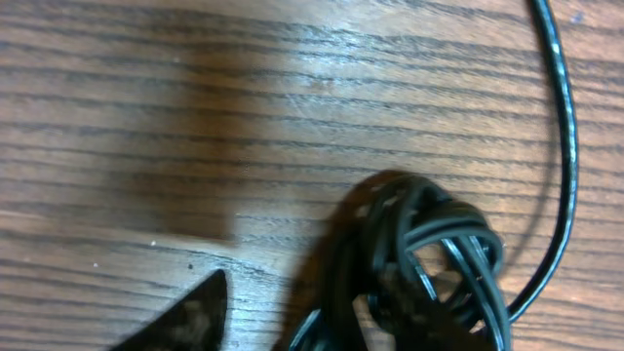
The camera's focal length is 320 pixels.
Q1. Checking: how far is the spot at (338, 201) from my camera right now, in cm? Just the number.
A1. 11.2

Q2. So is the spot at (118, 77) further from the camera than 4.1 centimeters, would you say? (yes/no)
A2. yes

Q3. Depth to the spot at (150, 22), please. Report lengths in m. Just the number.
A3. 0.087

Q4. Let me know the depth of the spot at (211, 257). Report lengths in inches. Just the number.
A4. 4.3

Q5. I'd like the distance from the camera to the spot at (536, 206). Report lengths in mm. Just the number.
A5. 128

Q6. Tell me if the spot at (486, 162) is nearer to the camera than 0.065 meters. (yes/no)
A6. no

